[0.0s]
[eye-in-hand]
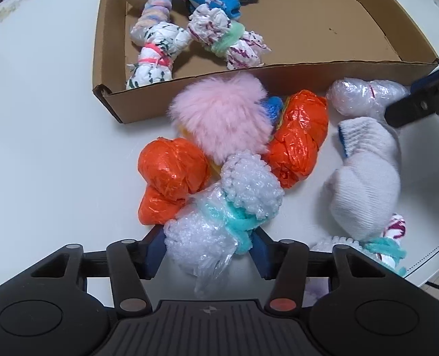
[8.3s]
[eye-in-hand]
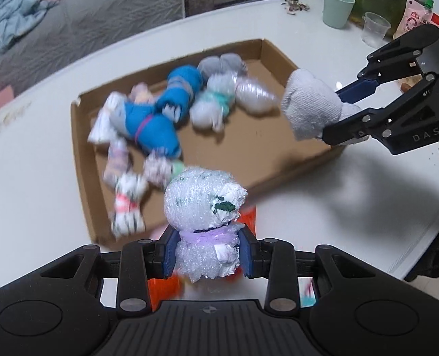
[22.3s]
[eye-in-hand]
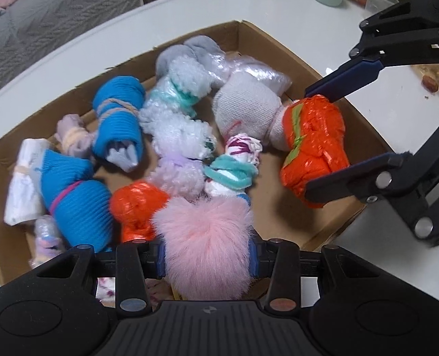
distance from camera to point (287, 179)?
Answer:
13.9 centimetres
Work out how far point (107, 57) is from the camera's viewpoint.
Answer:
26.1 centimetres
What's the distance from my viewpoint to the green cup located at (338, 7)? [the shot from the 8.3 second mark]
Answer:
40.2 centimetres
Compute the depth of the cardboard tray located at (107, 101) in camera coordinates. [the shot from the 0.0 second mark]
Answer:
14.4 centimetres
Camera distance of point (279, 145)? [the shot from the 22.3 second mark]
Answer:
18.5 centimetres
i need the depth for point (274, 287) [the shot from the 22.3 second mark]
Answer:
7.1 centimetres
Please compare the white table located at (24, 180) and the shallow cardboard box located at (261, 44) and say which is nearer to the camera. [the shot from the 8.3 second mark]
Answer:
The white table
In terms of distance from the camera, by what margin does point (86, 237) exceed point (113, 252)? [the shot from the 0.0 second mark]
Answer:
6.9 centimetres
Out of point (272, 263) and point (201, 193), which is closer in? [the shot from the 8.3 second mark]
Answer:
Point (272, 263)
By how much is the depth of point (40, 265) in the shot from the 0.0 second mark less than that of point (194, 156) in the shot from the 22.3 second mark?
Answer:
9.7 centimetres
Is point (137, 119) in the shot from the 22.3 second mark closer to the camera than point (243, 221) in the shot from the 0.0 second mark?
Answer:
No
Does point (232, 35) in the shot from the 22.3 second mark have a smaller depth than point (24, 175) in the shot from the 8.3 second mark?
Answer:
Yes
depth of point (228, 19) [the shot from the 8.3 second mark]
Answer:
45.4 centimetres
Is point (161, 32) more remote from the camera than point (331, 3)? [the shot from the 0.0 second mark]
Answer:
No
